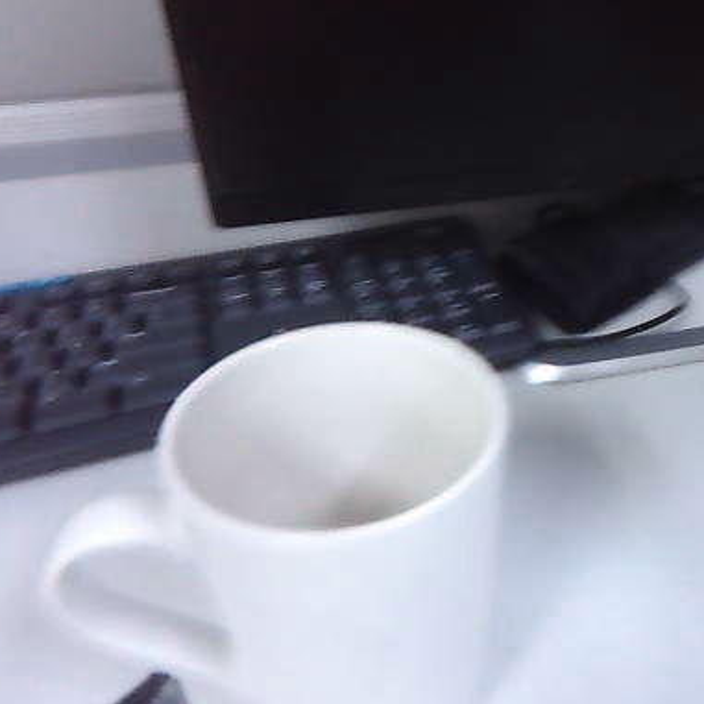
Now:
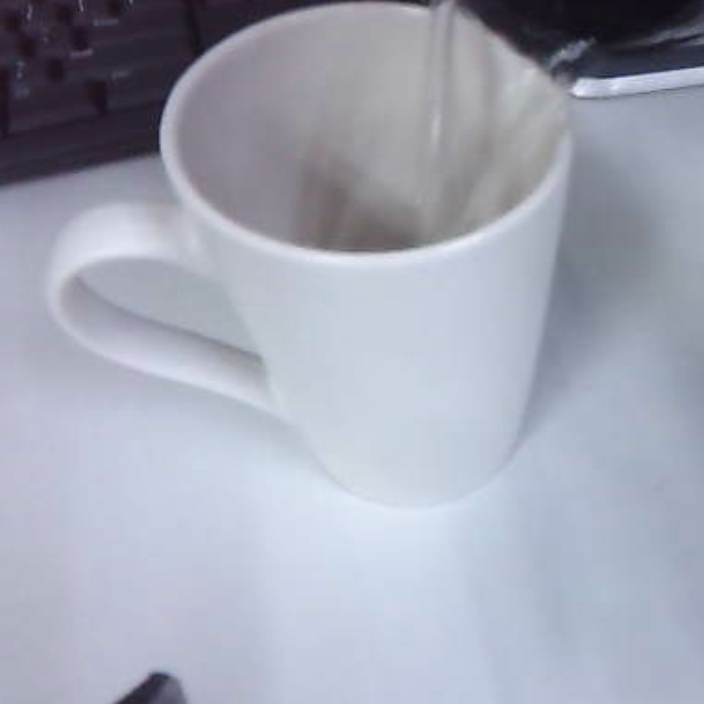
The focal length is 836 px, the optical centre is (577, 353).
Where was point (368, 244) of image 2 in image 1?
[339, 523]
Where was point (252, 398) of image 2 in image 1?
[219, 676]
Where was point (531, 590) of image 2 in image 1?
out of view
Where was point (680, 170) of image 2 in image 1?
[636, 444]
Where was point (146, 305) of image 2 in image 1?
[134, 588]
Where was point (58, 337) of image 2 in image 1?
[48, 621]
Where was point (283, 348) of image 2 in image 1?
[247, 623]
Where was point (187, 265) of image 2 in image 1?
[170, 550]
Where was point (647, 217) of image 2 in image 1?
[606, 487]
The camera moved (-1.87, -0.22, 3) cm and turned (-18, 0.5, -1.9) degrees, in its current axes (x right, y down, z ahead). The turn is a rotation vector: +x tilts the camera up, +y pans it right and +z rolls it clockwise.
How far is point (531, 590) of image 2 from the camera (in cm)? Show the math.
Same point in image 1: out of view, so can't triangulate
Depth by eye ≈ 24.7 cm
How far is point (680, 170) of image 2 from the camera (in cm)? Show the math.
Same point in image 1: (636, 444)
Lens distortion: small
Without the rotation = (636, 444) rotated by (18, -0.5, 1.9) degrees = (631, 180)
Disparity in x = 631 - 680 = -49 px
Pixels from centre = 631 - 577 = 54 px
Depth = (focal length × move right - pixels from centre × move ahead) / disparity = (836 × (-1.87) - 54 × 3) / (-49) = (-1563.32 - 162) / (-49) = -1725.32 / (-49) = 35.2 cm
